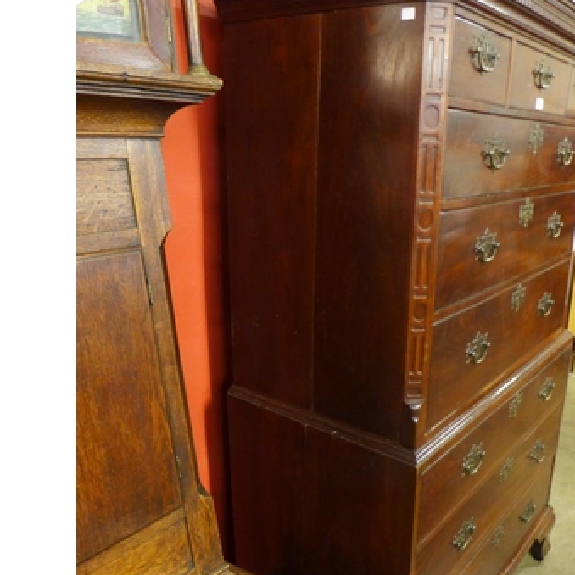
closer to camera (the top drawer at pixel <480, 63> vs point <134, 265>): Point <134, 265>.
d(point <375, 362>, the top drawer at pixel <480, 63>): 2.2 feet.
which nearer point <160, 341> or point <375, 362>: Point <160, 341>.
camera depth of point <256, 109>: 5.7 feet.
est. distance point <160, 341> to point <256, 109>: 2.1 feet.
